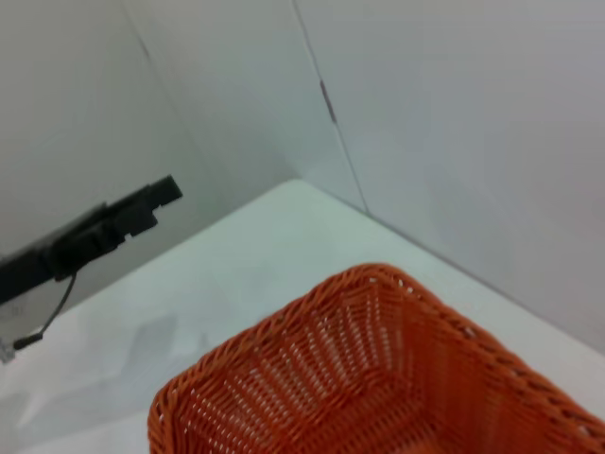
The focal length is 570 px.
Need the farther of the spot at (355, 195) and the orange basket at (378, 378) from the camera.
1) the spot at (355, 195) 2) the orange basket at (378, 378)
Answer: 1
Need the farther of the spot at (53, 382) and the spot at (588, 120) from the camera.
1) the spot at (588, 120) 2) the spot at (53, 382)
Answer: 2
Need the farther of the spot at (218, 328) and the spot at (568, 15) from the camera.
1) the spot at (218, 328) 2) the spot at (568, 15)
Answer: 1
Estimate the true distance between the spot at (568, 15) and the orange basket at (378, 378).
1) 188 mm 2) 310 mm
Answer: 2
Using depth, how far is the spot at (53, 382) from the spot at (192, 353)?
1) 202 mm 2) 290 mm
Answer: 1
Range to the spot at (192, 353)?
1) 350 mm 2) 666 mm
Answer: 2
